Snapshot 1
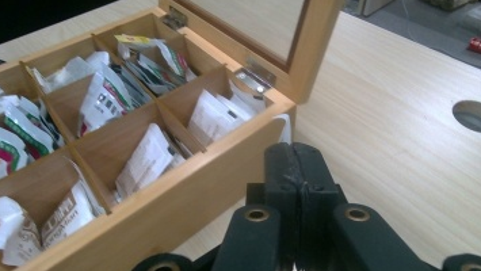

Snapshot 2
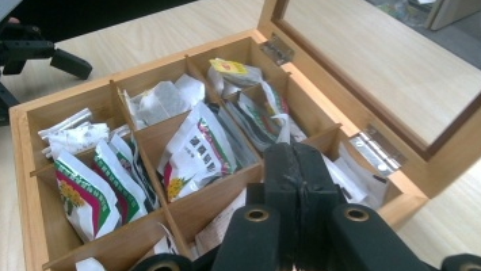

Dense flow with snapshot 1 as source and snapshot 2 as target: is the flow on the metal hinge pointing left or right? right
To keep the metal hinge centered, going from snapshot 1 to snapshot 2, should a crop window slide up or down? down
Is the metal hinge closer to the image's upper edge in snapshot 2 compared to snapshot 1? no
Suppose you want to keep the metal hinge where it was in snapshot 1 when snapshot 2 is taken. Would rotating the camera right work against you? no
